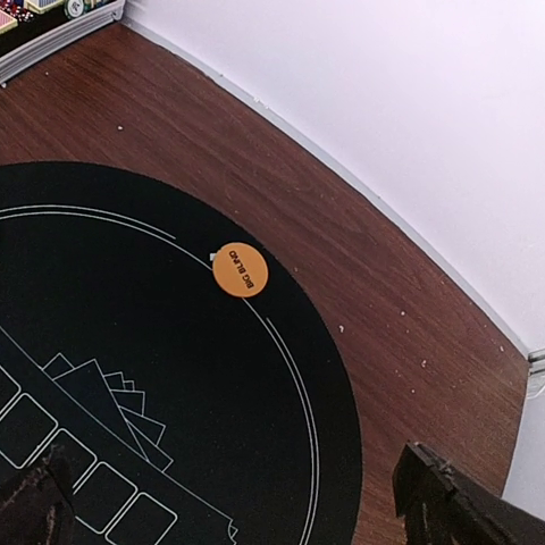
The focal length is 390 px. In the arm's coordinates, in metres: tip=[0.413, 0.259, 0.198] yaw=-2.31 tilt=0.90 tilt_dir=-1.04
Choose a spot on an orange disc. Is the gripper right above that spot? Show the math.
Orange disc: at (240, 266)
Where the gripper would land: (148, 451)
Gap right in the image: about 0.068 m
Gap up in the image: about 0.150 m
Image right, in the arm's axes = (cos(yaw), sin(yaw)) = (cos(-2.31), sin(-2.31)) = (-0.674, -0.739)
Image up, in the arm's axes = (-sin(yaw), cos(yaw)) = (0.739, -0.674)
Move = gap right * image right + gap up * image up = 0.068 * (-0.674, -0.739) + 0.150 * (0.739, -0.674) = (0.065, -0.151) m
New position = tip + move = (0.413, 0.259) + (0.065, -0.151) = (0.478, 0.108) m
Distance to move = sqrt(0.065^2 + (-0.151)^2) = 0.164 m
Lined up (within 0.02 m)? 0.164 >= 0.02, so no
